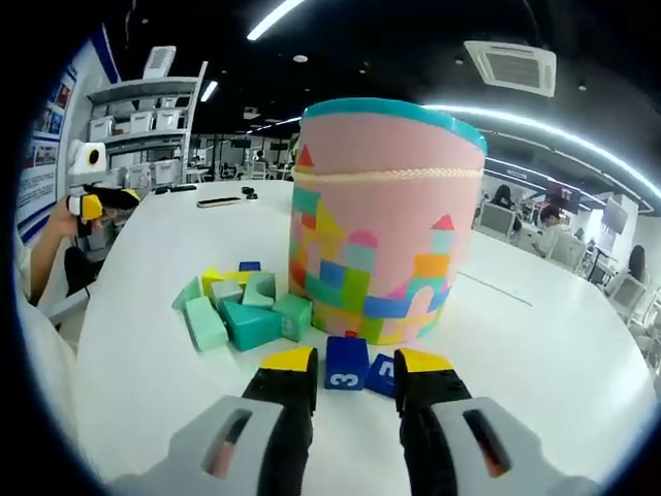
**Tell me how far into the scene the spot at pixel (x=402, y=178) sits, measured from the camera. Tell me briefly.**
About 5.3 inches from the camera.

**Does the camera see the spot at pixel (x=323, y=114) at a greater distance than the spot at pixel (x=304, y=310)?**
nope

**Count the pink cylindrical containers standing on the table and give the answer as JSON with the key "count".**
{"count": 1}

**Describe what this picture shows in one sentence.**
A gripper reaches toward small colored blocks beside a pink cylindrical container on a white table, in a large room with shelves and people in the background.

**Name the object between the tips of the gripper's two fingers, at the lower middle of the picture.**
A blue block with a number 3

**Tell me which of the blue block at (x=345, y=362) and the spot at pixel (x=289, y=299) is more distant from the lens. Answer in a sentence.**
It would be the spot at pixel (x=289, y=299).

